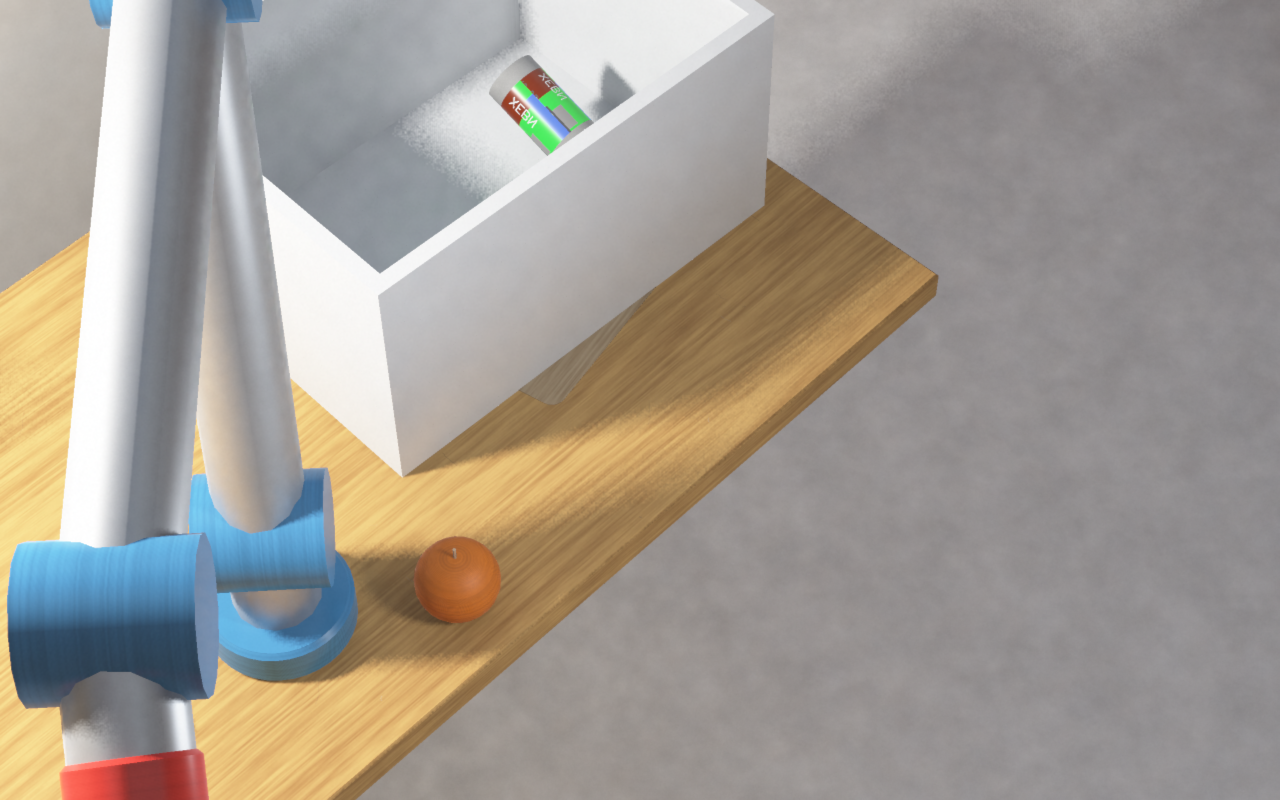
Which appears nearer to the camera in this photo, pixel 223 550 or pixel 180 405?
pixel 180 405

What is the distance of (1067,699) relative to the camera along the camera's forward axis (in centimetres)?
259.1

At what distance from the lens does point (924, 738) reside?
8.413 ft

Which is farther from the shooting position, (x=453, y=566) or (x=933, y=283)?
(x=933, y=283)

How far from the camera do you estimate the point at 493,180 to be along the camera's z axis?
6.942ft

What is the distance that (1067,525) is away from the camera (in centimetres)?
272.3

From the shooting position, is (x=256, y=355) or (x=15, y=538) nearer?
(x=256, y=355)

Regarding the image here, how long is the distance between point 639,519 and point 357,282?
0.298 m

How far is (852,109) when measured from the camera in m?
3.098

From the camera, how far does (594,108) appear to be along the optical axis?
7.106ft

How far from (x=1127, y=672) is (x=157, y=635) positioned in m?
1.568

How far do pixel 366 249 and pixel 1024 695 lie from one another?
0.920 metres

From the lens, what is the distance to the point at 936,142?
3.064 meters

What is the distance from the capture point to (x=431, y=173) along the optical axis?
2121 millimetres

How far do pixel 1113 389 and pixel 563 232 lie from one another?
3.672ft

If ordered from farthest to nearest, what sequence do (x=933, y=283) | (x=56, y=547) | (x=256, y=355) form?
(x=933, y=283)
(x=256, y=355)
(x=56, y=547)

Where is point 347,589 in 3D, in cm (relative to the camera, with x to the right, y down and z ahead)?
(-21.3, 13.8, 183.1)

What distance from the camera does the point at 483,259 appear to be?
6.010 feet

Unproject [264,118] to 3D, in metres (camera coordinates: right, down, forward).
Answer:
(-0.303, -0.227, 2.025)

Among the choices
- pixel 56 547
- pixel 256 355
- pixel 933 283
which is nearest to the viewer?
pixel 56 547

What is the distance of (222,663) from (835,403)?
3.726ft

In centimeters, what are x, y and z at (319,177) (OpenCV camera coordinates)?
(-27.0, -18.8, 211.9)

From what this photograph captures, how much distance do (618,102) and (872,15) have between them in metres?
1.113
